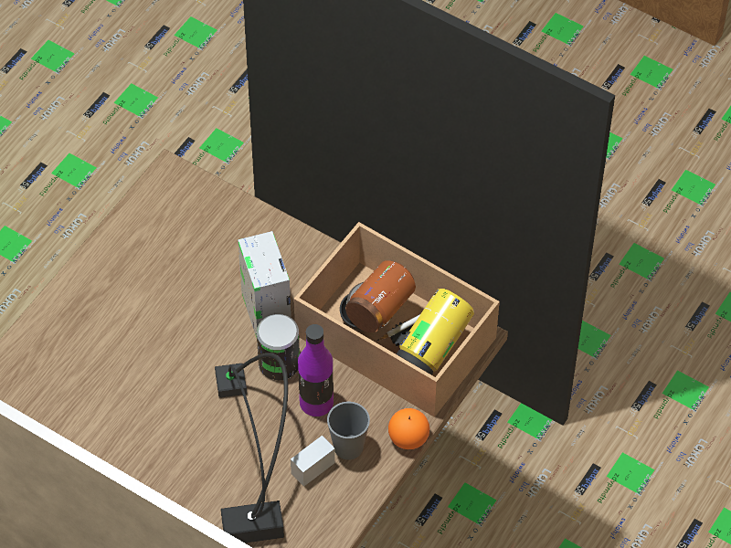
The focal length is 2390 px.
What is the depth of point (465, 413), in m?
5.063
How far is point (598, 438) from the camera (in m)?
5.029
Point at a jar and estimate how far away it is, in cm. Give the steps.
Position in the image: (436, 331)
Endpoints: (414, 364), (458, 297)
Span in pixels = √((458 - 414)² + (364 - 297)²) = 80 px
Real span ≈ 14.0 cm
Depth = focal length · real span / span in pixels = 2390 · 14.0 / 80 = 418.2 cm
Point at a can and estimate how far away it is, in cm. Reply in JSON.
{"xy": [280, 343], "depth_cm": 414.8}
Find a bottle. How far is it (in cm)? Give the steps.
Position in the image: (315, 374)
Endpoints: (298, 370), (333, 370)
Span in pixels = 333 - 298 = 35 px
Real span ≈ 5.9 cm
Depth = focal length · real span / span in pixels = 2390 · 5.9 / 35 = 402.9 cm
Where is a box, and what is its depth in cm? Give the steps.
Position in the image: (263, 278)
Endpoints: (249, 237), (274, 314)
Span in pixels = √((274 - 249)² + (314 - 237)²) = 81 px
Real span ≈ 14.4 cm
Depth = focal length · real span / span in pixels = 2390 · 14.4 / 81 = 424.9 cm
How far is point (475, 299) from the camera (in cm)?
421.7
